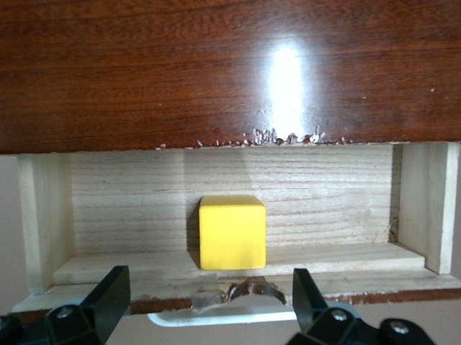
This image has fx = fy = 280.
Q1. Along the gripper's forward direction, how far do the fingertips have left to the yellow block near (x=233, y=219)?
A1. It's 1.8 inches.

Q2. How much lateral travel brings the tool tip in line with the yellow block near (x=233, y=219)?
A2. I'd say 0.5 inches right.

